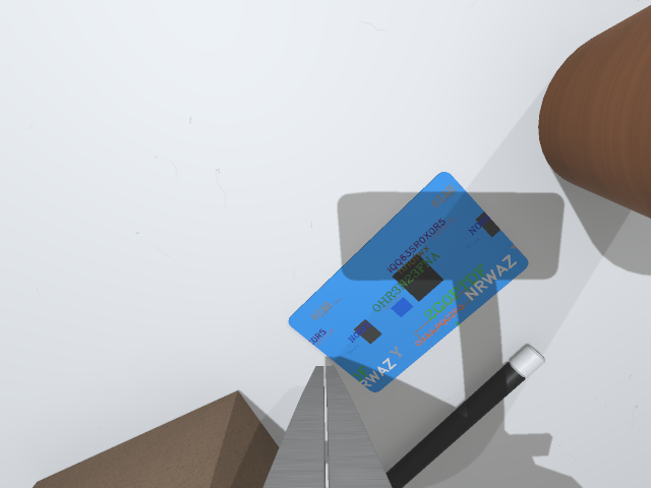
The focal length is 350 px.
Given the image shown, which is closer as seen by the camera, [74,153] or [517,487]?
[74,153]

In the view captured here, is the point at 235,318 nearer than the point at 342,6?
No

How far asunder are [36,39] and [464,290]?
172mm

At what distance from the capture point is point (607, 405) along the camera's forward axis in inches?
6.39

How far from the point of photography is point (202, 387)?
15.2 cm

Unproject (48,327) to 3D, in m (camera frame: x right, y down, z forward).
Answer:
(-0.112, 0.034, 0.140)

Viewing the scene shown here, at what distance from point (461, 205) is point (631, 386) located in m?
0.124

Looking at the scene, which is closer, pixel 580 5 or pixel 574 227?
pixel 580 5

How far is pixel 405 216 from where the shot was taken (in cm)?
13.0

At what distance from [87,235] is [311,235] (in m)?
0.083

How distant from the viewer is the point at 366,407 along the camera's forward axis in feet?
0.518

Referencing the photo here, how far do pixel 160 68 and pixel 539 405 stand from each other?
208 millimetres

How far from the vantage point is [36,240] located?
0.129 m

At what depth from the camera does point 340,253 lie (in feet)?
0.442

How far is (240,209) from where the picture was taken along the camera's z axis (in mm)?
128

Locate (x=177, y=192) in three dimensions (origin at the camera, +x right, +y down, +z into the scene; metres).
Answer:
(-0.054, -0.019, 0.126)

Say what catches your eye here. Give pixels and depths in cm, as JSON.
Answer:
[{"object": "card", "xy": [410, 285], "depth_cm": 13.9}, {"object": "pen", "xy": [466, 416], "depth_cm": 15.2}]

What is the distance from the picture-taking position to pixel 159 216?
12.8cm
